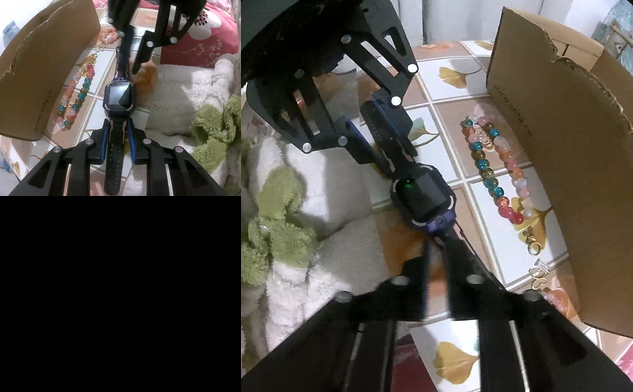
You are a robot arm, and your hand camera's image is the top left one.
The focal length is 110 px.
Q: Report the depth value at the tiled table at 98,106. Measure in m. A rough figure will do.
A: 0.15 m
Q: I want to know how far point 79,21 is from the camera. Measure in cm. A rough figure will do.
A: 15 cm
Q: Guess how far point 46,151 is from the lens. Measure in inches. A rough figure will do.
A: 5 in
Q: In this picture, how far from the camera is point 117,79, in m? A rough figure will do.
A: 0.14 m
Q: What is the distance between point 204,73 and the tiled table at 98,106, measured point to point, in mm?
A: 199 mm
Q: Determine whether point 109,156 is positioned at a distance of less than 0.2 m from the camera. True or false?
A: true
